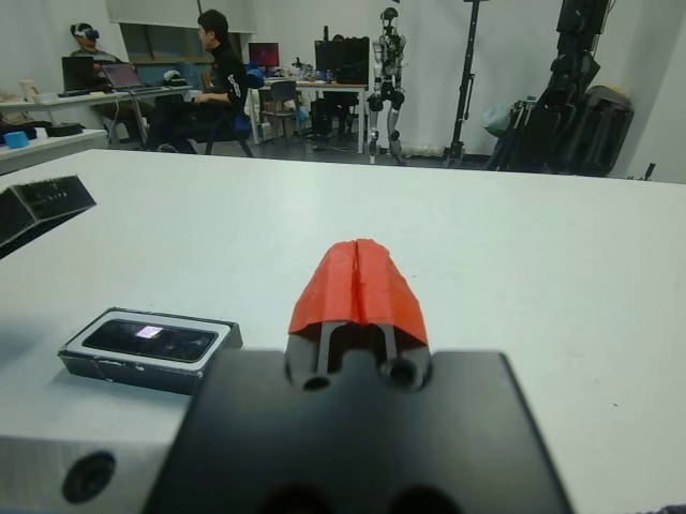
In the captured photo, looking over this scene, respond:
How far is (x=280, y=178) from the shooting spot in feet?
1.91

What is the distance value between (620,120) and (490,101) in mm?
1057

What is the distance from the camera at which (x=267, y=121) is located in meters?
3.61

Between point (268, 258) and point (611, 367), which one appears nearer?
point (611, 367)

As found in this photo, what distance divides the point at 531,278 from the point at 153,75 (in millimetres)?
4302

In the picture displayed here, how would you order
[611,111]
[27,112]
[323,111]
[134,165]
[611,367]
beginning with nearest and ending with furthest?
[611,367]
[134,165]
[27,112]
[611,111]
[323,111]

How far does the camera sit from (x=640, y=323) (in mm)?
259

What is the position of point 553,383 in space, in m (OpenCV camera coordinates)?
(0.133, 0.071, 0.211)

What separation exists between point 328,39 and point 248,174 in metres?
3.68

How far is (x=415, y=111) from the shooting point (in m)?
3.20

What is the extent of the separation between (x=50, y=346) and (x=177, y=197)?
321 millimetres

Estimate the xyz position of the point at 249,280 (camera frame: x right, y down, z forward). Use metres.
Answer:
(-0.102, 0.002, 0.312)

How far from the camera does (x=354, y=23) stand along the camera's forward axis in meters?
3.28

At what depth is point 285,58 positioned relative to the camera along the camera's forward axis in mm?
3654

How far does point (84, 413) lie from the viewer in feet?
0.63

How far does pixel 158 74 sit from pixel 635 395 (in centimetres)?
445.1

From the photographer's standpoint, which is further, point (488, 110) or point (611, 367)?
point (488, 110)

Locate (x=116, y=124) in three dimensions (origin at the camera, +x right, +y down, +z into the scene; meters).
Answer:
(-2.124, -1.370, 2.833)

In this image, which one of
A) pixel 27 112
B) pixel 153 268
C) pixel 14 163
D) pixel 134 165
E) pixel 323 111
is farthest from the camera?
pixel 323 111

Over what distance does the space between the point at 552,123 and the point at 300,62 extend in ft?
10.06

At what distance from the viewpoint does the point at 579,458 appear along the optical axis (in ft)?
0.56

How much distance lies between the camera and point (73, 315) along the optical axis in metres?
0.27

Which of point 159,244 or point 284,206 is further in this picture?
point 284,206
